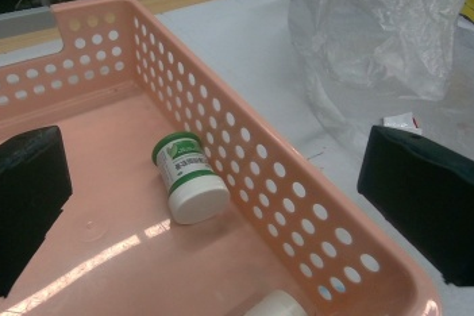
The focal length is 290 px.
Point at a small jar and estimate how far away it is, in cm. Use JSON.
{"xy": [199, 193], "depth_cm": 18.2}
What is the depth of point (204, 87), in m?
0.195
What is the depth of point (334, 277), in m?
0.155
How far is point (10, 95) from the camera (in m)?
0.245
